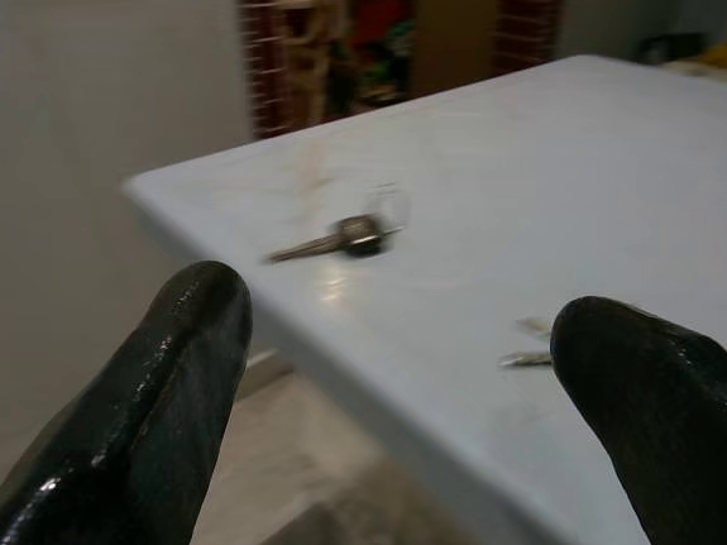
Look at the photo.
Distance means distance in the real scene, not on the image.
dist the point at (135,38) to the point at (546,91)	0.636 meters.
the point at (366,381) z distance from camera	0.239 meters.
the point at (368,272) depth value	0.311 meters.
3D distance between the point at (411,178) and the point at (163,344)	0.372 meters.
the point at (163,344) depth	0.071 meters.
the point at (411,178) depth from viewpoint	0.426 meters.
